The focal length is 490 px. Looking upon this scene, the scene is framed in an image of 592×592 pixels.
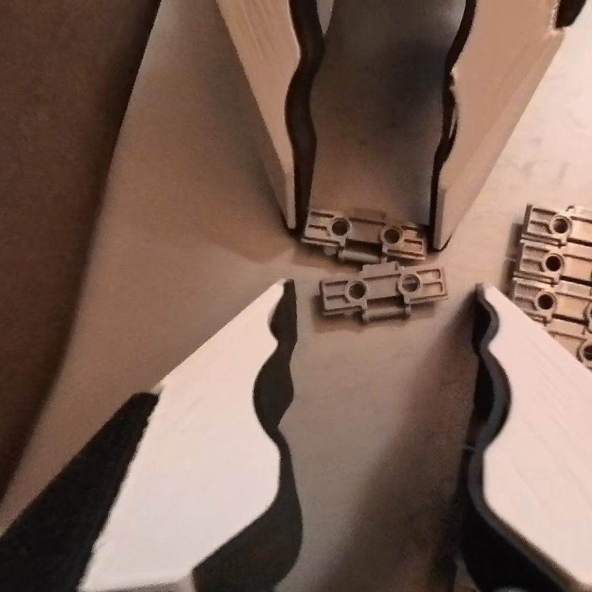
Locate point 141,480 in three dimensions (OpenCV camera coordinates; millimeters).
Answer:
(-22, 29, 79)

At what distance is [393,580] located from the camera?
0.446ft

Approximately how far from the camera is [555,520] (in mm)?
61

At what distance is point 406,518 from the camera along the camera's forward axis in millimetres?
139

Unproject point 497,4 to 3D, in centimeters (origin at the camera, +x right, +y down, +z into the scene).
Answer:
(4.5, -6.2, 10.4)

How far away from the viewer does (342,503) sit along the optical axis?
0.143 m

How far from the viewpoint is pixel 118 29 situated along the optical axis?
0.182 m

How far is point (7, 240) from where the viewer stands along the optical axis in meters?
0.163

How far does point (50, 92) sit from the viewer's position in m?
0.171

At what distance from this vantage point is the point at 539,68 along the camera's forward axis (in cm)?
10.8

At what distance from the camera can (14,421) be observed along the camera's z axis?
16.3cm
